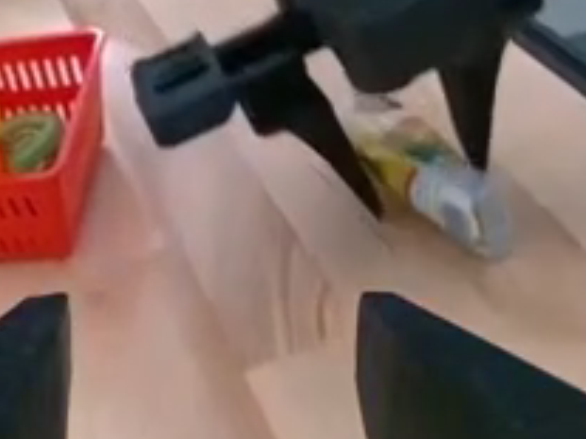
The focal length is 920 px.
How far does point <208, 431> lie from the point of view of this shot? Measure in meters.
I'd say 0.324 meters.
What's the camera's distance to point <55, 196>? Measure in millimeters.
That's 371 millimeters.
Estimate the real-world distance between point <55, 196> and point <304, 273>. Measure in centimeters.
My estimate is 10.7 centimeters.
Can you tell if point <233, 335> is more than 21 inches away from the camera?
Nope
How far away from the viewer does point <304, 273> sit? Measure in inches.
14.8 inches from the camera.
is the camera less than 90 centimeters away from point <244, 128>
Yep
